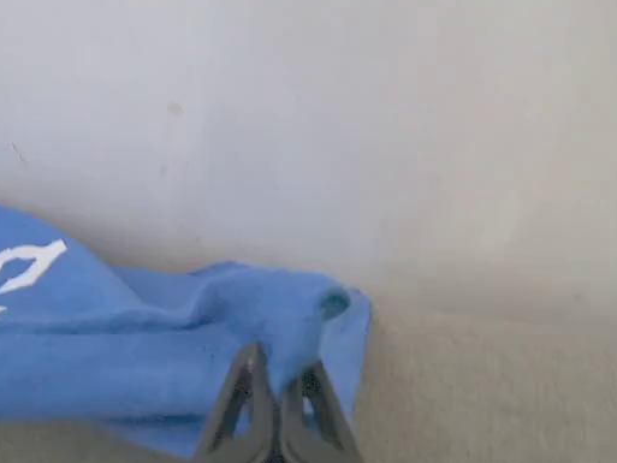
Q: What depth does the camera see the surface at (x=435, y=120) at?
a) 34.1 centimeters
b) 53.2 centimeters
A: a
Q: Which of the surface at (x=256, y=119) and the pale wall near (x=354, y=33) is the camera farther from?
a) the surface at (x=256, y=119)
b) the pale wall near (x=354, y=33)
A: a
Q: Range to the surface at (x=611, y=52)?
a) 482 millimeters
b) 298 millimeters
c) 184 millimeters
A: b
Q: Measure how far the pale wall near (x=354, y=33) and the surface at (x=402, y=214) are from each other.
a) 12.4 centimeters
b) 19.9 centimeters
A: a
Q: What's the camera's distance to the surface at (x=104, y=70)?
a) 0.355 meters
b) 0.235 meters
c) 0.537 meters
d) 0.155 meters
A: a
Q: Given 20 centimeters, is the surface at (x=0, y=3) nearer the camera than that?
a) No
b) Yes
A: a
